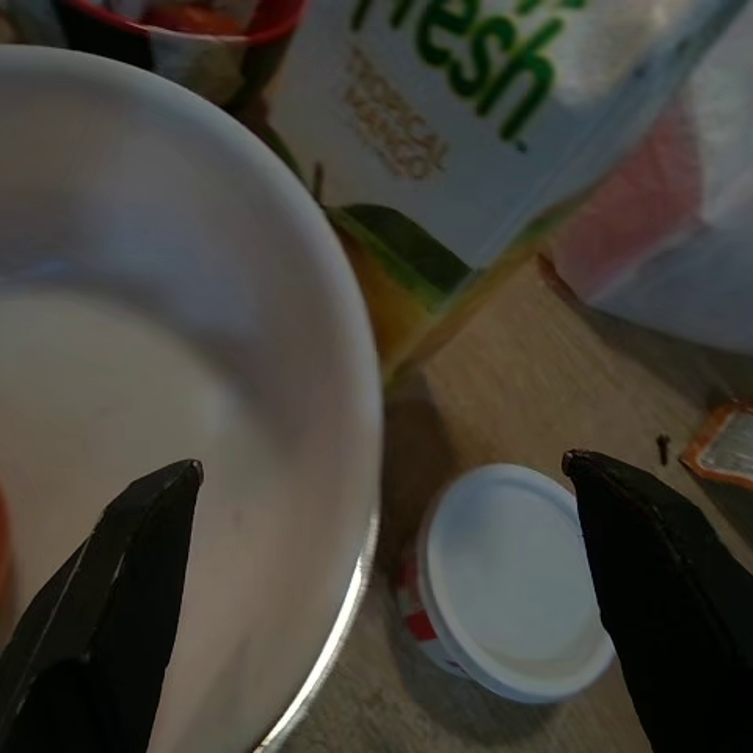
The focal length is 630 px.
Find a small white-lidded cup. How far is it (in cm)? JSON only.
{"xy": [515, 578], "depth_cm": 19.4}
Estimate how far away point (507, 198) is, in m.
0.13
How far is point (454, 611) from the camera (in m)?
0.18
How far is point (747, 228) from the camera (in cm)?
25.4
